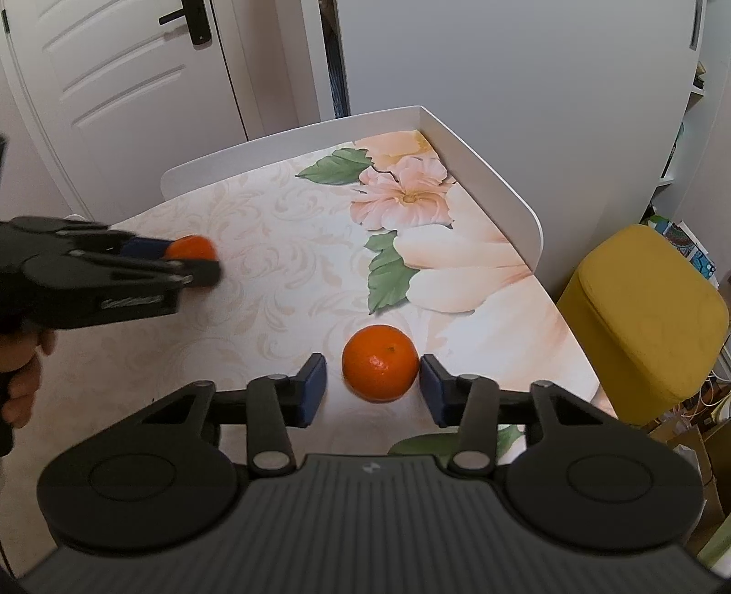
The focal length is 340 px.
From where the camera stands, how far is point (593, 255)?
65.2 centimetres

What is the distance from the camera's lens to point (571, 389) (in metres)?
0.156

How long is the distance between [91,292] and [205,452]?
0.107 metres

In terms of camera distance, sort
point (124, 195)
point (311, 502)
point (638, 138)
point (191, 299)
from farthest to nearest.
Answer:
1. point (124, 195)
2. point (638, 138)
3. point (191, 299)
4. point (311, 502)

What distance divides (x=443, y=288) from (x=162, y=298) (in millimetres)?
161

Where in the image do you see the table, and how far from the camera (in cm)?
(274, 274), 22.8 cm

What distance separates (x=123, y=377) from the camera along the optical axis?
182mm

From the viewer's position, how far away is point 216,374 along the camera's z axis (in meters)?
0.183

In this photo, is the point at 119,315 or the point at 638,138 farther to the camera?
the point at 638,138

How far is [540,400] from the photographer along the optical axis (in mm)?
77

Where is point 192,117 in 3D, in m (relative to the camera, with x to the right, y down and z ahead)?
(-0.608, -0.573, 0.955)

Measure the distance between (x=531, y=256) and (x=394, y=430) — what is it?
13.7 centimetres

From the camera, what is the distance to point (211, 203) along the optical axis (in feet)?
0.954

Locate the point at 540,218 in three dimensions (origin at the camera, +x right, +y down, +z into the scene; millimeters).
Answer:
(358, -139, 645)

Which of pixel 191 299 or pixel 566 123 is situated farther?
pixel 566 123

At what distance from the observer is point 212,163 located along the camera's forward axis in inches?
11.36

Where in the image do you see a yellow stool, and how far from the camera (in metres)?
[639, 320], 0.536 metres

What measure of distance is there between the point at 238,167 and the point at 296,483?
0.311 m

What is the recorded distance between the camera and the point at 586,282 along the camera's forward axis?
0.611m
